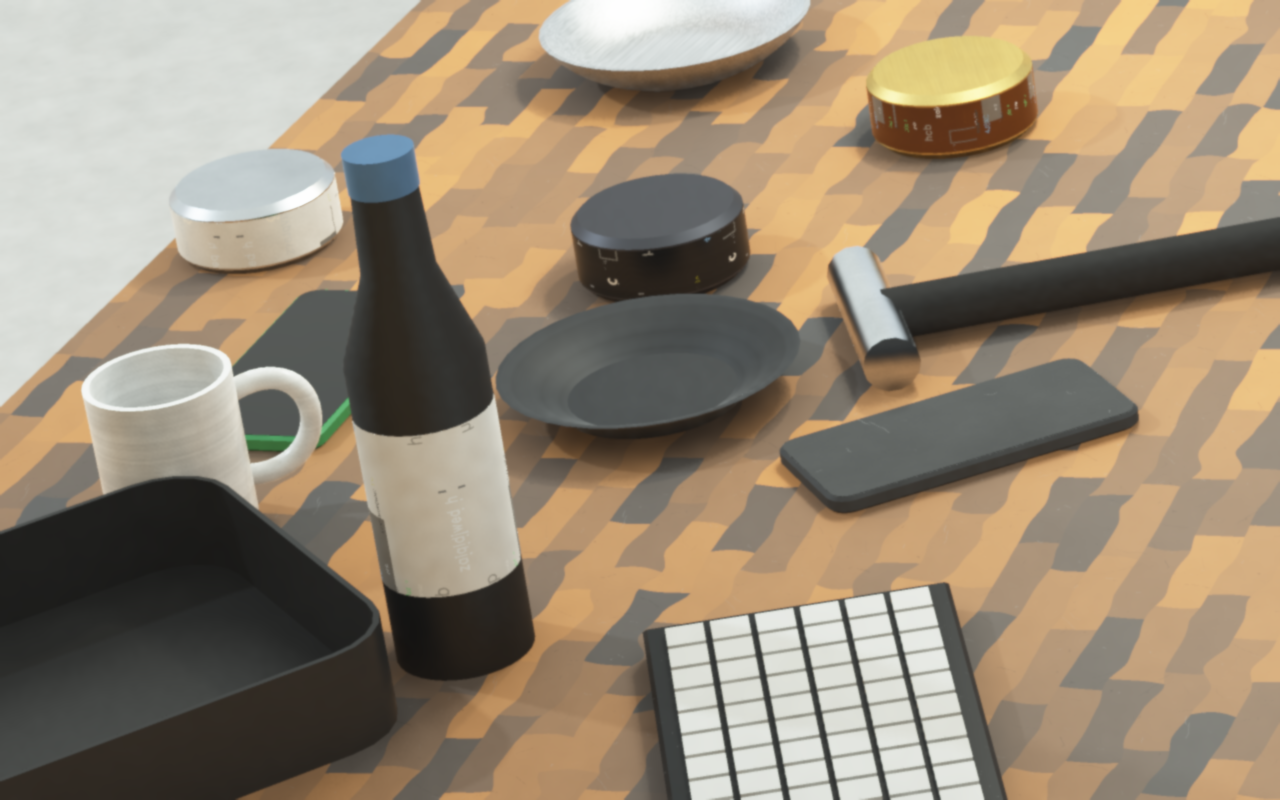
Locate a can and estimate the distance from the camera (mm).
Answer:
[952,97], 2612 mm

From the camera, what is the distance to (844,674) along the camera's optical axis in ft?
6.942

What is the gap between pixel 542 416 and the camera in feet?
7.796

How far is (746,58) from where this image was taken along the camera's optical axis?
8.964ft

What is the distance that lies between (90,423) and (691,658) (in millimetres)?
336

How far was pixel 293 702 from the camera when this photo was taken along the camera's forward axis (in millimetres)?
2128

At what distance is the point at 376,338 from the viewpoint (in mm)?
2139

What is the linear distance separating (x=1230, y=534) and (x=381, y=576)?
360mm

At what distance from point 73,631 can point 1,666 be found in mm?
38

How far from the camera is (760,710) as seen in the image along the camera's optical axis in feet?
6.885

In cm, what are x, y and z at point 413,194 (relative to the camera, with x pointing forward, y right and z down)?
(212.6, -9.2, -8.4)

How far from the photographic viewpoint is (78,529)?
2.299 m

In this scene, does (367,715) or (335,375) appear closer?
(367,715)

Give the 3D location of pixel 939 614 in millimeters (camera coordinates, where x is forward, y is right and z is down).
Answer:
(2157, 124, 89)

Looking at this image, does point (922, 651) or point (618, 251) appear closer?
point (922, 651)

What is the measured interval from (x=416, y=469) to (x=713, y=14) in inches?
28.81

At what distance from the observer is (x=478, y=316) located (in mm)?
2535
